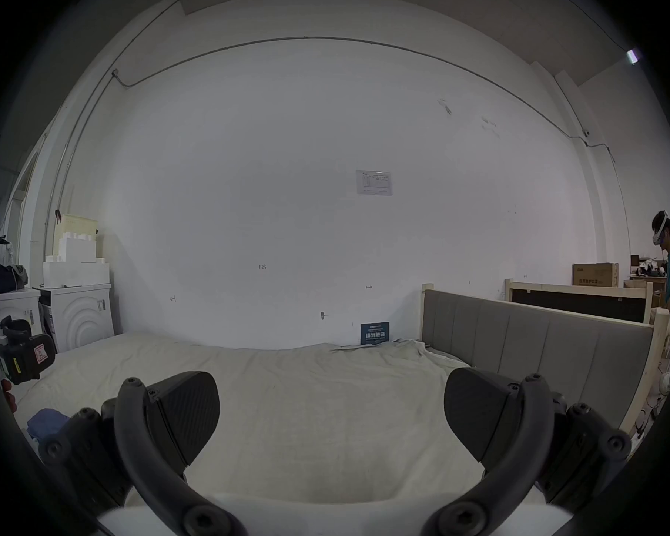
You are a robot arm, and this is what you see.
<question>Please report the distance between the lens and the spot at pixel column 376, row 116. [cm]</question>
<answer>121.8 cm.</answer>
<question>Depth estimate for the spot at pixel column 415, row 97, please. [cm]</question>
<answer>125.4 cm.</answer>
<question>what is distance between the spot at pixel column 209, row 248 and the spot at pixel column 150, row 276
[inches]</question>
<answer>21.2 in.</answer>
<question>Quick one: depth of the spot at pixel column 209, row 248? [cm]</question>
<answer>112.0 cm.</answer>
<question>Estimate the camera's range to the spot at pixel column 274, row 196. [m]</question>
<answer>1.159 m.</answer>
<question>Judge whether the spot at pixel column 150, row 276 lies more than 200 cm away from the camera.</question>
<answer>No.</answer>
